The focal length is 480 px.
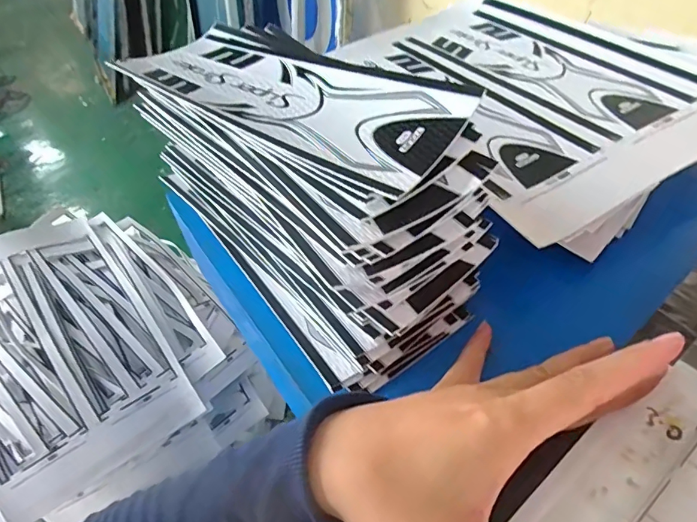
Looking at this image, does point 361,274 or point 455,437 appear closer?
point 455,437

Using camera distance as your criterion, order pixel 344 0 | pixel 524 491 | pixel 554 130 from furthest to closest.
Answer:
1. pixel 344 0
2. pixel 554 130
3. pixel 524 491

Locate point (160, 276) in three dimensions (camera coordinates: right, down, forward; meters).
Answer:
(-0.281, 0.024, 0.712)

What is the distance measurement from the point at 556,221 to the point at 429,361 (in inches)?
4.88

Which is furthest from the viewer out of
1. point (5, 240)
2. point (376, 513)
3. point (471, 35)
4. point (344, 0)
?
point (344, 0)

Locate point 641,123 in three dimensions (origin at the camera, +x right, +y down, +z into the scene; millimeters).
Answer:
(233, -110, 380)

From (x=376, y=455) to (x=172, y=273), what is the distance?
2.035 feet

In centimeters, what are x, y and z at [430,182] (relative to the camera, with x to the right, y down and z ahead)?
(4.5, -4.3, 25.9)

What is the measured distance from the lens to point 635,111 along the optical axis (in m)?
0.392

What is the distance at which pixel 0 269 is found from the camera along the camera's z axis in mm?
641

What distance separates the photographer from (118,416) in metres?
0.582

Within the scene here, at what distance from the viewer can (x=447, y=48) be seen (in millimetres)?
511

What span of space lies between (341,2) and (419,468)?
1.522 metres

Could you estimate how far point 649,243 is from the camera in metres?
0.363

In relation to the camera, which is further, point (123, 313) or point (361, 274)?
point (123, 313)

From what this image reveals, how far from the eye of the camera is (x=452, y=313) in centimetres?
30.7

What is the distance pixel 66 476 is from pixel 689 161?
2.256ft

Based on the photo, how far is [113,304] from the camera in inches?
26.13

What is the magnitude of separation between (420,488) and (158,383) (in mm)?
505

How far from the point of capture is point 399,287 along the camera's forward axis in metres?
0.273

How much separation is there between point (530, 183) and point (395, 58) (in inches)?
9.41

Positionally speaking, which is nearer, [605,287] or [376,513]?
[376,513]

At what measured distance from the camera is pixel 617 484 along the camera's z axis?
0.669 feet
